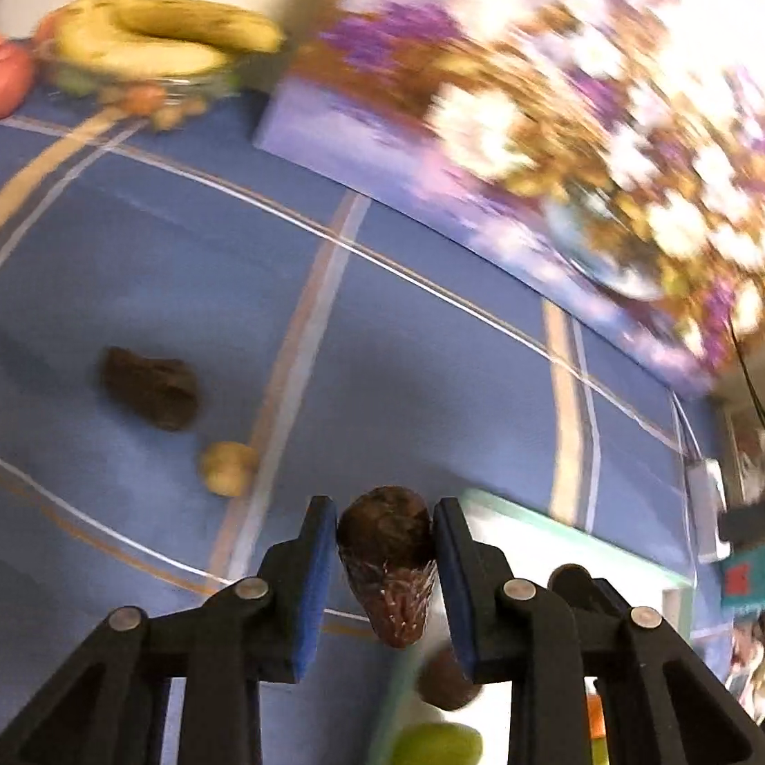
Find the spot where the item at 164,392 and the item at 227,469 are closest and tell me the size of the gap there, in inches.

0.6 inches

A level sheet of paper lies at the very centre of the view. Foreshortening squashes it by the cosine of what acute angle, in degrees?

36°

